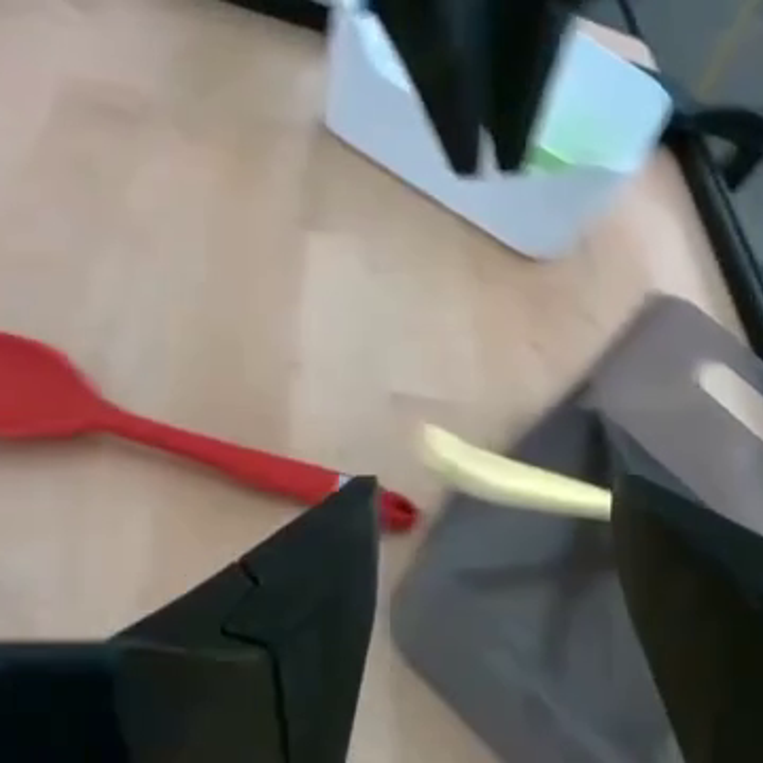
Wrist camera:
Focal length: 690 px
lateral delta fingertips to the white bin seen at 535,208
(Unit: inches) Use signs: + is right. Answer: 2.0
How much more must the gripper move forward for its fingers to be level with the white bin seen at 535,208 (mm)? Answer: 310
